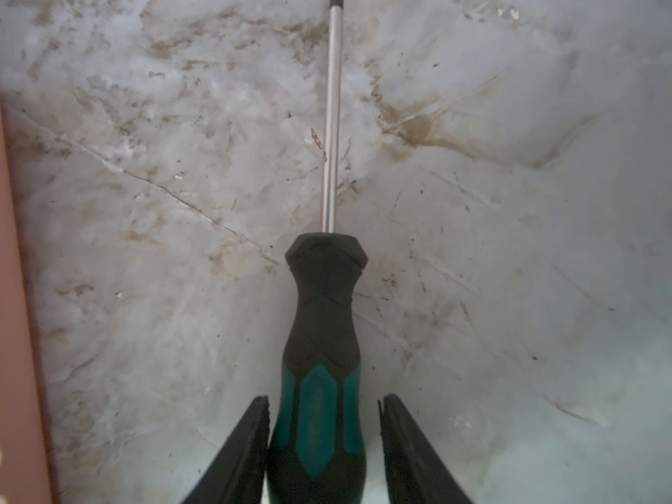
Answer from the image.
Need the farther of the spot at pixel (227, 474) and the spot at pixel (421, 311) from the camera. Answer: The spot at pixel (421, 311)
Less than 2 in from the camera: is that where the spot at pixel (270, 44) is? Answer: No
distance from the spot at pixel (532, 373) to the spot at pixel (584, 355)? Answer: Approximately 0.8 in
Would you say the spot at pixel (584, 355) sits under 3 in away from the camera? Answer: No
At what distance from the camera does the spot at pixel (436, 120) appear? Answer: Approximately 4.7 in
Depth of the spot at pixel (167, 308) from the viewer? Answer: Approximately 4.6 in
